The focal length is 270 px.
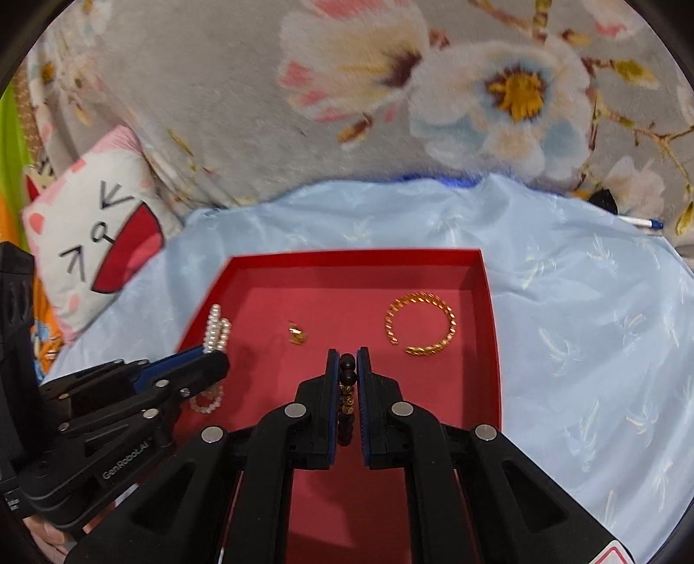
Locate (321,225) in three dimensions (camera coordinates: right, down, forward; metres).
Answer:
(-0.032, -0.077, 0.307)

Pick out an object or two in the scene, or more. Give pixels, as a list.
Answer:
- gold open bangle (421,323)
- white cushion (93,243)

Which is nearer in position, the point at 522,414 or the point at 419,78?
the point at 522,414

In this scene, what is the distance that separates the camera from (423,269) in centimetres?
22.2

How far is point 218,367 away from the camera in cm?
14.1

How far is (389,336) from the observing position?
21.6 centimetres

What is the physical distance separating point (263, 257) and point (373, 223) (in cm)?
11.9

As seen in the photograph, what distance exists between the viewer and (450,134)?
0.837 feet

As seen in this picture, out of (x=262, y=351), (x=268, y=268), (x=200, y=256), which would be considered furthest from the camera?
(x=200, y=256)

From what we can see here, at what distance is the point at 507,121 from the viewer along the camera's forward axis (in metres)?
0.211

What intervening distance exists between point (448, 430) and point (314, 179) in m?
0.374

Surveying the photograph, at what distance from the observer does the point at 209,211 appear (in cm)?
45.8

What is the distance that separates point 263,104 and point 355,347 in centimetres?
30.8

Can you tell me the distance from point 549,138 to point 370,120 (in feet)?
0.706

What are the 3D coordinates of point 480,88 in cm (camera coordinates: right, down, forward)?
(13.4, -20.7, 19.0)

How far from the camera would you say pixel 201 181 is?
40.8cm

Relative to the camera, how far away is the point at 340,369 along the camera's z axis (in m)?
0.109

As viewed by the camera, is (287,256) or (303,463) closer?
(303,463)
